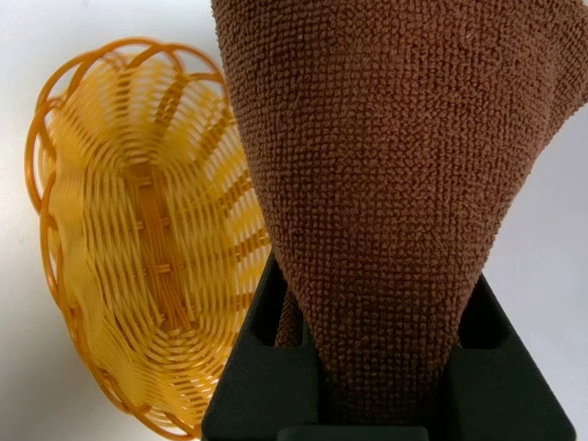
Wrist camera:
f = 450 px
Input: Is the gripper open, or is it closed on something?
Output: The gripper appears to be closed on the item between its jaws.
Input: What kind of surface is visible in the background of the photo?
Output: The background is a plain, smooth surface of a white or pale grey colour.
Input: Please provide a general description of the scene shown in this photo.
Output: A brown, textured cloth is held between the dark jaws of a gripper and fills much of the view. To its left, an oval yellow woven basket with a looped rim rests on a plain, pale surface. The basket appears to be empty, although the cloth hides part of it.
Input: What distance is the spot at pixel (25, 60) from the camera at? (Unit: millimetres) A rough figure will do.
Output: Depth: 229 millimetres.
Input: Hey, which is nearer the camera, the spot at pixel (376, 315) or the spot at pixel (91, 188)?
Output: It looks like the spot at pixel (376, 315) is nearer.
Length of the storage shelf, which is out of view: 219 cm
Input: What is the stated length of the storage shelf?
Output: The stated length of the storage shelf is 219 cm.
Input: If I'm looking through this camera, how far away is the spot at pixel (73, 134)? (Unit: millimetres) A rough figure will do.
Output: The depth is 203 millimetres.
